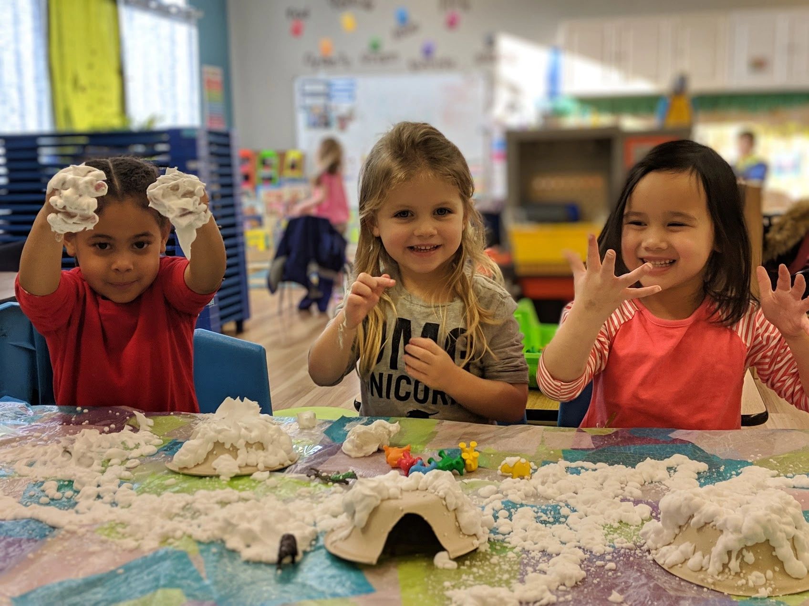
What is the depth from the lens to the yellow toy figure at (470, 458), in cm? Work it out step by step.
Opposite edges: (463, 442), (470, 472)
Actual size parallel to the image plane ≈ 3.2 cm
Size in the image = √((470 - 463)² + (472 - 442)²) = 31 px
Focal length ≈ 770 px
Distance from the camera = focal length · actual size / size in the image = 770 · 3.2 / 31 = 79.5 cm
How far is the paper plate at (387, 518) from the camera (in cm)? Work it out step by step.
Opposite edges: (327, 549), (475, 537)
Actual size parallel to the image plane ≈ 12.2 cm
Size in the image = √((475 - 327)² + (549 - 537)²) = 148 px
Distance from the camera = focal length · actual size / size in the image = 770 · 12.2 / 148 = 63.5 cm
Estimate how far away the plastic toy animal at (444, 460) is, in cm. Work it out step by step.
Opposite edges: (428, 459), (464, 468)
Actual size parallel to the image plane ≈ 3.8 cm
Size in the image = √((464 - 428)² + (468 - 459)²) = 37 px
Distance from the camera = focal length · actual size / size in the image = 770 · 3.8 / 37 = 79.1 cm
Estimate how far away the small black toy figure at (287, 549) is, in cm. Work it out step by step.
Opposite edges: (285, 533), (280, 569)
Actual size parallel to the image plane ≈ 2.9 cm
Size in the image = √((285 - 280)² + (569 - 533)²) = 36 px
Distance from the camera = focal length · actual size / size in the image = 770 · 2.9 / 36 = 62.0 cm
